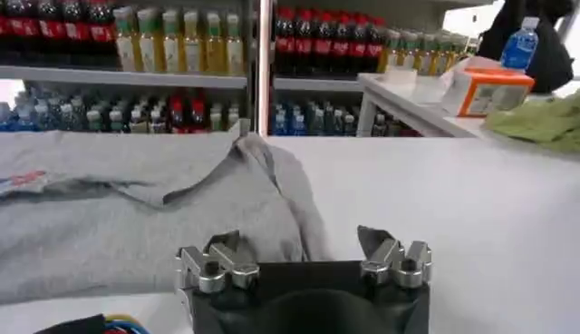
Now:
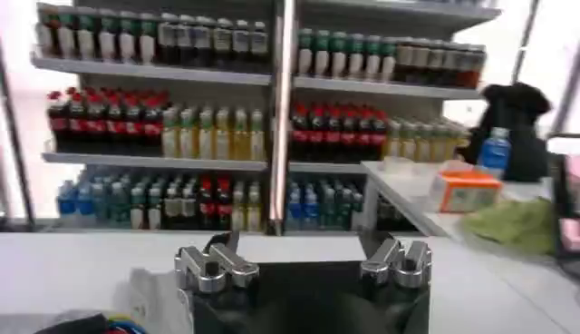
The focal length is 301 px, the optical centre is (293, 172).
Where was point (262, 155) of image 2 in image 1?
[241, 68]
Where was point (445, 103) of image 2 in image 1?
[446, 13]
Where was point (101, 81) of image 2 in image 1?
out of view
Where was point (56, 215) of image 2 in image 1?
hidden
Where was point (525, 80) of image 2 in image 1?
out of view
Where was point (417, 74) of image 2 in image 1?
out of view
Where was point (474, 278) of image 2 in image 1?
[522, 176]
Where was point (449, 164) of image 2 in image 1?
[468, 62]
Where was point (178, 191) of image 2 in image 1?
[143, 115]
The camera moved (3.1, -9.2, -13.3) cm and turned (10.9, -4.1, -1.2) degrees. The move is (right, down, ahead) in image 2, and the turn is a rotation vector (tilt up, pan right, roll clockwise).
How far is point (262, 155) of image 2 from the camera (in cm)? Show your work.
In image 1: (241, 68)
Lens distortion: small
With the camera's turn undone = (241, 68) rotated by (-10.9, 4.1, 1.2) degrees = (266, 129)
Shift in y = 129 - 155 = -26 px
Pixels from centre = 129 - 172 = -43 px
Depth = (focal length × move down - pixels from centre × move ahead) / shift = (301 × (-9.2) - (-43) × (-13.3)) / (-26) = (-2769.2 - 571.9) / (-26) = -3341.1 / (-26) = 128.5 cm
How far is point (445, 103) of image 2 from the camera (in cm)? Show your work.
In image 1: (446, 13)
Lens distortion: small
With the camera's turn undone = (446, 13) rotated by (-10.9, 4.1, 1.2) degrees = (464, 79)
Shift in y = 79 - 103 = -24 px
Pixels from centre = 79 - 172 = -93 px
Depth = (focal length × move down - pixels from centre × move ahead) / shift = (301 × (-9.2) - (-93) × (-13.3)) / (-24) = (-2769.2 - 1236.9) / (-24) = -4006.1 / (-24) = 166.9 cm
